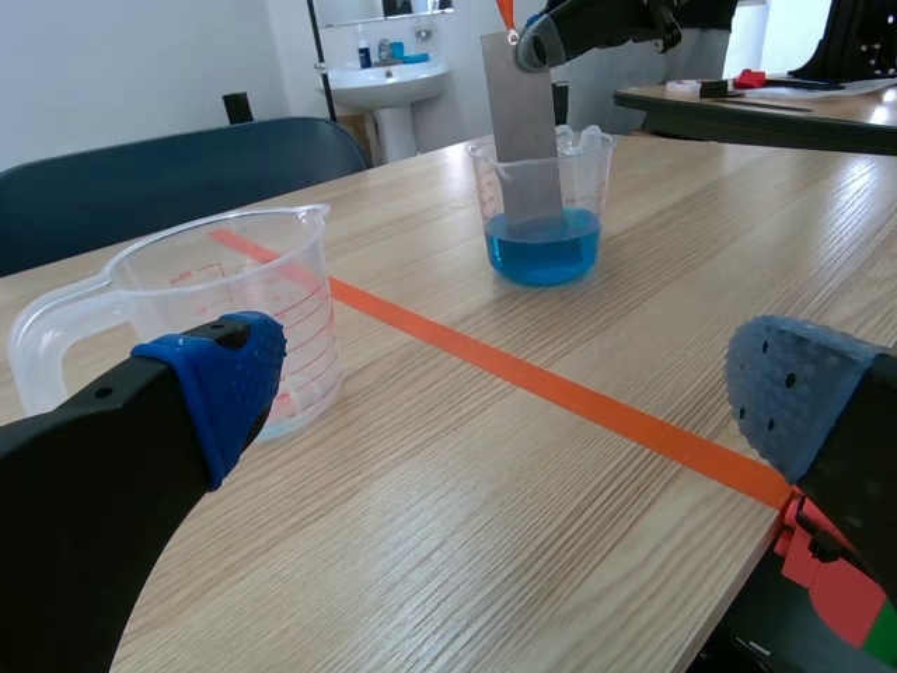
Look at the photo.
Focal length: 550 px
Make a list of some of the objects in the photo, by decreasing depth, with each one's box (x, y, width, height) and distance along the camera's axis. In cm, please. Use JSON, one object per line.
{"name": "soap bottle", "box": [356, 24, 17, 45], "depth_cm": 238.8}
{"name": "white sink", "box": [329, 53, 121, 110], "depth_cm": 229.8}
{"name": "red plastic part", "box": [733, 69, 34, 21], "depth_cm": 103.2}
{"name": "dark blue chair", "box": [0, 118, 367, 157], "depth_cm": 57.6}
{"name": "blue liquid", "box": [485, 208, 115, 78], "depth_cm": 35.2}
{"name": "clear beaker", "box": [470, 126, 145, 160], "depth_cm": 34.0}
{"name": "clear plastic measuring jug", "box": [8, 205, 334, 234], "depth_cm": 27.5}
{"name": "orange tape strip", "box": [207, 229, 113, 61], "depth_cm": 22.5}
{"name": "orange tape strip", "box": [212, 231, 580, 278], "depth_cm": 20.8}
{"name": "red plastic part", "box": [775, 499, 111, 149], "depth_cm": 17.6}

